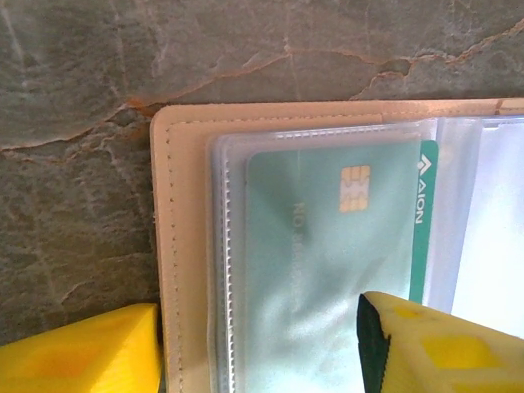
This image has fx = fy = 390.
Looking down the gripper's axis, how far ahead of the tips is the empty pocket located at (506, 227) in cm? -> 4.1 centimeters
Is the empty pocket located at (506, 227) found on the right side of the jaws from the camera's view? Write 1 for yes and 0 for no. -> 1
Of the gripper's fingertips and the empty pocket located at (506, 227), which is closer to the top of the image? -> the empty pocket located at (506, 227)
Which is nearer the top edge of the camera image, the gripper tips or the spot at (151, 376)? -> the gripper tips
